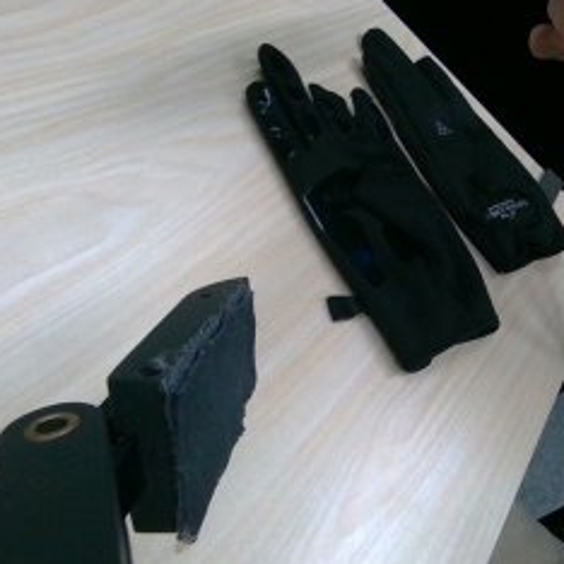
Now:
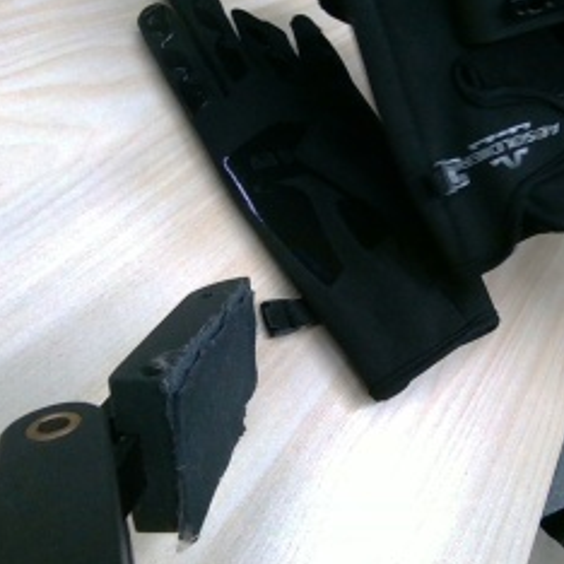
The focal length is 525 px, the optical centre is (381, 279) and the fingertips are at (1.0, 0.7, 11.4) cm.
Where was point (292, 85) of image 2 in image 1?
[353, 141]
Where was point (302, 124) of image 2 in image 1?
[360, 170]
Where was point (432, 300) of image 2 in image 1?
[450, 302]
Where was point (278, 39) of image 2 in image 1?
[340, 105]
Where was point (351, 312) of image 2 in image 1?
[391, 307]
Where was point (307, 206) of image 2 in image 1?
[360, 230]
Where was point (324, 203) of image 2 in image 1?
[372, 228]
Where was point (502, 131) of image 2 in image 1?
[501, 202]
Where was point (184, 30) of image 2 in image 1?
[277, 100]
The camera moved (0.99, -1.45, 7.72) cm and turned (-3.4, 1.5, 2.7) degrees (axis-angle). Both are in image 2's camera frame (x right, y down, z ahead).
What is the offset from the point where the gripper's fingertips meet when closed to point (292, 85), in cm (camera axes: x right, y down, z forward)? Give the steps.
Match in image 1: (353, 141)
Lens distortion: small
Corrected for the turn = (353, 141) rotated by (3.4, -1.5, -2.7) degrees = (331, 109)
Parallax in x = 331 - 292 = 39 px
Pixels from centre = 331 - 381 = -50 px
Depth = (focal length × move right - pixels from centre × move ahead) / parallax = (525 × 0.99 - (-50) × 7.72) / 39 = (519.75 - (-386)) / 39 = 905.75 / 39 = 23.2 cm
Right of the camera = (x - centre x) × depth / focal length = (292 - 381) × 23.2 / 525 = -3.9 cm
Down from the camera = (y - centre y) × depth / focal length = (85 - 279) × 23.2 / 525 = -8.6 cm
From the fingertips = (right, down, depth) - fingertips = (-3.9, -8.6, 23.2) - (1.0, 0.7, 11.4) = (-4.9, -9.3, 11.8) cm
Between the fingers? no
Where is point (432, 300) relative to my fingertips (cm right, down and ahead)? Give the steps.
Match in image 1: (450, 302)
Lens distortion: small
Corrected for the turn = (450, 302) rotated by (3.4, -1.5, -2.7) degrees = (436, 268)
Parallax in y = 268 - 300 = -32 px
Pixels from centre = 268 - 279 = -11 px
Depth = (focal length × move down - pixels from centre × move ahead) / parallax = (525 × (-1.45) - (-11) × 7.72) / (-32) = (-761.25 - (-84.92)) / (-32) = -676.33 / (-32) = 21.1 cm
Right of the camera = (x - centre x) × depth / focal length = (432 - 381) × 21.1 / 525 = 2.0 cm
Down from the camera = (y - centre y) × depth / focal length = (300 - 279) × 21.1 / 525 = 0.8 cm
From the fingertips = (right, down, depth) - fingertips = (2.0, 0.8, 21.1) - (1.0, 0.7, 11.4) = (1.0, 0.1, 9.7) cm
Between the fingers? no
